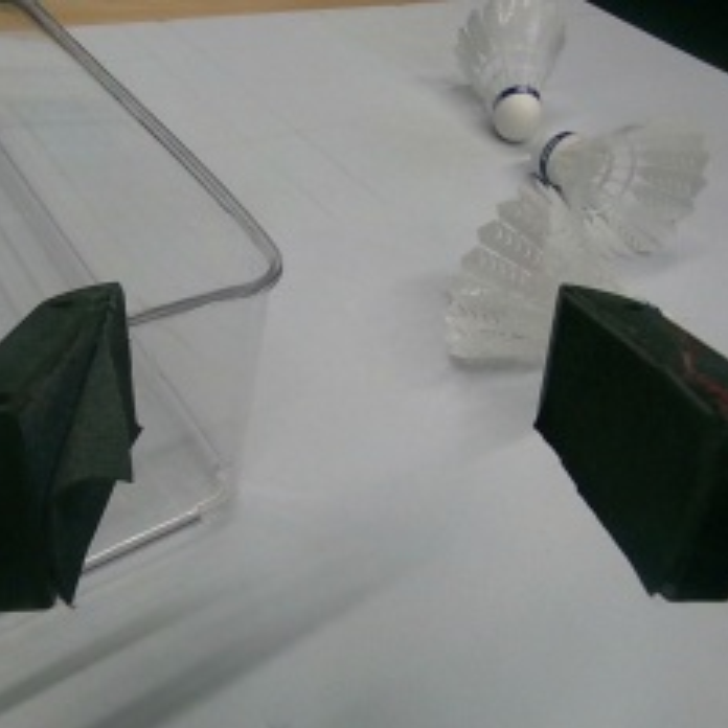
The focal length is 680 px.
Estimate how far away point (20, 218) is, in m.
0.26
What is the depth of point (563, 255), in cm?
21.6
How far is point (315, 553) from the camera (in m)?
0.18
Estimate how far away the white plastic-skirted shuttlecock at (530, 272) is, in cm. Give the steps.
Real span ≈ 6.0 cm
Edges: (450, 353), (576, 226)
Span in pixels = sqrt((576 - 450)^2 + (353 - 226)^2) = 179 px
Distance from the camera = focal length * real span / span in pixels = 680 * 6.0 / 179 = 22.8 cm
